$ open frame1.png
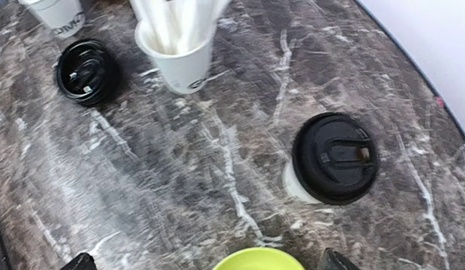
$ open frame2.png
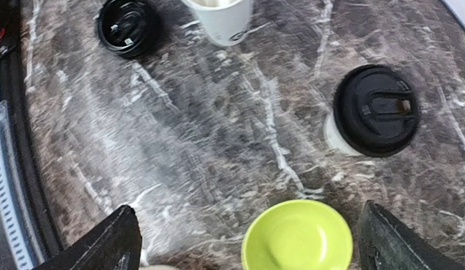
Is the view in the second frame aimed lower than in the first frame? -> yes
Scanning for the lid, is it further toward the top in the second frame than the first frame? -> yes
